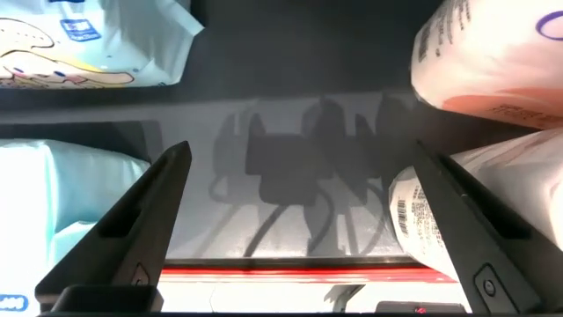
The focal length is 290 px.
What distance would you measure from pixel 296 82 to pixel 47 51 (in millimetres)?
170

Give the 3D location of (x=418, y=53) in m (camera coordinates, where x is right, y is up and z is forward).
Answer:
(0.107, 0.086, 0.220)

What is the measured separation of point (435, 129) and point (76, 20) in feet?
0.832

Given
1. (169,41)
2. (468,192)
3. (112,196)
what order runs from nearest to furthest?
(468,192) < (112,196) < (169,41)

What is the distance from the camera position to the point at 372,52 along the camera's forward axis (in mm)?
239

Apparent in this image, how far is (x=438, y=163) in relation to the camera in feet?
0.344

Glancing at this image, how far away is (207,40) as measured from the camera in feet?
0.825

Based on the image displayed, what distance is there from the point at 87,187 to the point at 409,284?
233mm

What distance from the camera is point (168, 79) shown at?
0.776ft

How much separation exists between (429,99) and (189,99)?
0.197m

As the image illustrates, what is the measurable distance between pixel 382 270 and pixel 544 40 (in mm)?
171

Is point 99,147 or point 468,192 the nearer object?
point 468,192

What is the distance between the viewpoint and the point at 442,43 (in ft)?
0.586

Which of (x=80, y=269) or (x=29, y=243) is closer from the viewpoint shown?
(x=80, y=269)

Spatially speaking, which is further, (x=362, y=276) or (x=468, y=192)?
(x=362, y=276)

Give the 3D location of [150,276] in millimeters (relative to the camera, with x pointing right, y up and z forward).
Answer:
(-40, -35, 89)

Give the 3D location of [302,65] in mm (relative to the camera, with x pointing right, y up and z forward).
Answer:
(18, 83, 242)

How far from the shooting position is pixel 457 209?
9.0cm

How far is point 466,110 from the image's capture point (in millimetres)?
219

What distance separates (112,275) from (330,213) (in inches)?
6.98

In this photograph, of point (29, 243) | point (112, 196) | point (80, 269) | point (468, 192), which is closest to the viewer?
point (80, 269)

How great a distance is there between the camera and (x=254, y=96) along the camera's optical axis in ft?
0.795

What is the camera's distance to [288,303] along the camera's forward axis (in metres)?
0.233
